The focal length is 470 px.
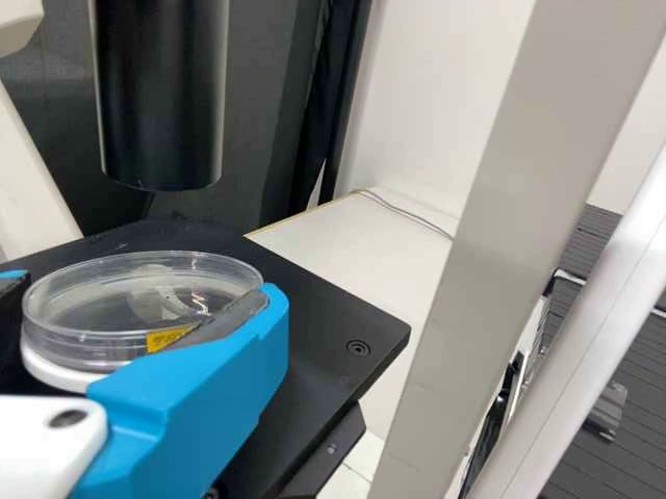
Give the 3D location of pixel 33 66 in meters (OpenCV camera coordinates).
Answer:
(-0.386, -0.236, 0.606)

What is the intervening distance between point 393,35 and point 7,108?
2.596 ft

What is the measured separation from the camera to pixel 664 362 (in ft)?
1.06

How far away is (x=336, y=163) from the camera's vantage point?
109.2 centimetres

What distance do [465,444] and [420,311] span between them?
19.79 inches

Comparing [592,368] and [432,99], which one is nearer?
[592,368]

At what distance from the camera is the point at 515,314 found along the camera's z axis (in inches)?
4.34

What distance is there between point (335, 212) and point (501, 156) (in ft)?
2.49

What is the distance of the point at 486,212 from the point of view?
0.11 meters

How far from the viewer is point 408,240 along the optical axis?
31.92 inches

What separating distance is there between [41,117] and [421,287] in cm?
57.8

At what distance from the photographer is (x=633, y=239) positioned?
15.4cm

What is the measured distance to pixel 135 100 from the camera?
15.7cm

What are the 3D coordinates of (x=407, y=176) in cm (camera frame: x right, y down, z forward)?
(15.7, -15.3, 98.6)

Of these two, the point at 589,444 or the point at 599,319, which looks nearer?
the point at 599,319

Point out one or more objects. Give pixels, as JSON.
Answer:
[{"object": "petri dish", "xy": [116, 292]}, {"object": "yellow label", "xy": [165, 340]}]

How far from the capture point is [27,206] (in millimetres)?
279

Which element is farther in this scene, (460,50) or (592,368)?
(460,50)
